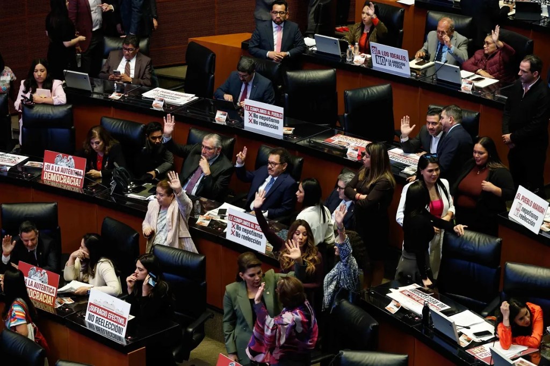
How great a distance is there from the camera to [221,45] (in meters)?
19.8

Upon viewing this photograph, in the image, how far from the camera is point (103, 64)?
60.3 ft

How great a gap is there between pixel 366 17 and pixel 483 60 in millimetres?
1880

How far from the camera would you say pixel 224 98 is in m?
17.2

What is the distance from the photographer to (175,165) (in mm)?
16453

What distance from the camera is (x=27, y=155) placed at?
16344mm

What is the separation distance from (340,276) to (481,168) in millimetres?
2252

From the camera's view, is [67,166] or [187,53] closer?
[67,166]

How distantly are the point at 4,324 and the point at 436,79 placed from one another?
5722mm

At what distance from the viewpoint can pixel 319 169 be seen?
14984mm

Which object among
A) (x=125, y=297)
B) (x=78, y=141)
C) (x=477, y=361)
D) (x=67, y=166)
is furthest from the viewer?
(x=78, y=141)

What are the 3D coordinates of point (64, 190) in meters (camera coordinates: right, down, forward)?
(-1.81, 0.06, 14.81)

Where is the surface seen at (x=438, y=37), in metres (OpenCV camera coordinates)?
(1.66, -1.48, 17.44)

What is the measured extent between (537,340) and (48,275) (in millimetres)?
3530

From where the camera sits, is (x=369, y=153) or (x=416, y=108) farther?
(x=416, y=108)

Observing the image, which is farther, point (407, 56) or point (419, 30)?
point (419, 30)

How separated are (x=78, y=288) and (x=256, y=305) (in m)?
1.91

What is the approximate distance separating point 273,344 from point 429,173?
8.79ft

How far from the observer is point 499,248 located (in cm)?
1168

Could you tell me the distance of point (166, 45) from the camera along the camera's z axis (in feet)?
74.3

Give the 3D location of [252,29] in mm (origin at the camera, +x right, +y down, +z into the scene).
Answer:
(-317, -2137, 23906)

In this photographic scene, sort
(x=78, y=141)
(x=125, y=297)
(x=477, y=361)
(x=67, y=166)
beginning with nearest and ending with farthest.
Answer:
(x=477, y=361) < (x=125, y=297) < (x=67, y=166) < (x=78, y=141)

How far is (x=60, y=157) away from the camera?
584 inches
